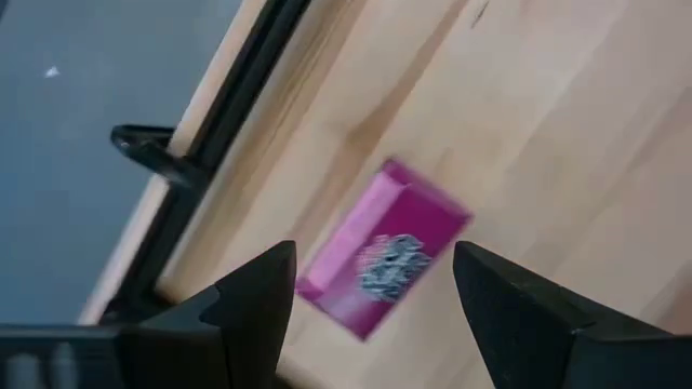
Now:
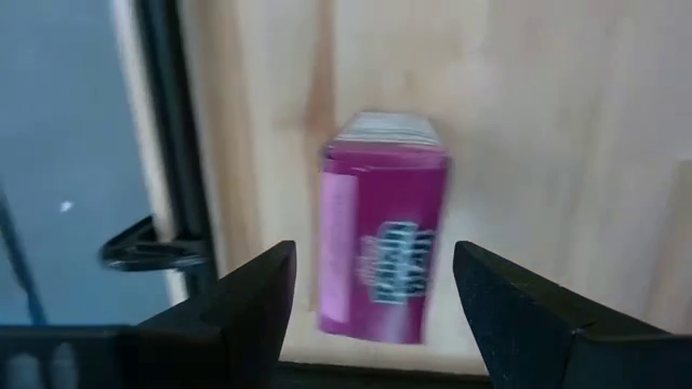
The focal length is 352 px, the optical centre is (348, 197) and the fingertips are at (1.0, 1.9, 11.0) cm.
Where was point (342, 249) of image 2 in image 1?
[359, 234]
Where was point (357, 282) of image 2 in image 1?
[352, 266]
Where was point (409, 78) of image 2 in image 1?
[446, 154]
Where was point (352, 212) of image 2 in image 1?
[383, 212]
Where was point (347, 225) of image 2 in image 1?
[373, 219]
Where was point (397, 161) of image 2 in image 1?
[435, 196]
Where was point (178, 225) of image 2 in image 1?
[194, 149]
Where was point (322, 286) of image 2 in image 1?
[324, 254]
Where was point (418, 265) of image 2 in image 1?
[405, 277]
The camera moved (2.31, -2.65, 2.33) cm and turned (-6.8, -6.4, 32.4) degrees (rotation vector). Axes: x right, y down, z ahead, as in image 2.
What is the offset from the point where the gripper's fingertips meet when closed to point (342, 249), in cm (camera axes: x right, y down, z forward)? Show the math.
Same point in image 1: (359, 234)
Lens distortion: small
Corrected for the turn = (359, 234) rotated by (6.8, 6.4, -32.4) degrees = (403, 172)
Parallax in y = 172 - 249 = -77 px
Pixels from centre = 172 - 197 = -25 px
Depth = (focal length * move down - pixels from centre * move ahead) / parallax = (352 * (-2.65) - (-25) * 2.33) / (-77) = (-932.8 - (-58.25)) / (-77) = -874.55 / (-77) = 11.4 cm
Right of the camera = (x - centre x) * depth / focal length = (342 - 348) * 11.4 / 352 = -0.2 cm
Down from the camera = (y - centre y) * depth / focal length = (249 - 197) * 11.4 / 352 = 1.7 cm
Offset = (right, down, depth) - fingertips = (-0.2, 1.7, 11.4) - (1.0, 1.9, 11.0) = (-1.2, -0.2, 0.4) cm
Would the fingertips close on that exact spot? yes
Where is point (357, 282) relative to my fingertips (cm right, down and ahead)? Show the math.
Same point in image 1: (352, 266)
Lens distortion: small
Corrected for the turn = (352, 266) rotated by (6.8, 6.4, -32.4) degrees = (414, 202)
Parallax in y = 202 - 282 = -80 px
Pixels from centre = 202 - 197 = 5 px
Depth = (focal length * move down - pixels from centre * move ahead) / parallax = (352 * (-2.65) - 5 * 2.33) / (-80) = (-932.8 - 11.65) / (-80) = -944.45 / (-80) = 11.8 cm
Right of the camera = (x - centre x) * depth / focal length = (357 - 348) * 11.8 / 352 = 0.3 cm
Down from the camera = (y - centre y) * depth / focal length = (282 - 197) * 11.8 / 352 = 2.8 cm
Offset = (right, down, depth) - fingertips = (0.3, 2.8, 11.8) - (1.0, 1.9, 11.0) = (-0.7, 0.9, 0.8) cm
Would the fingertips close on that exact spot? maybe
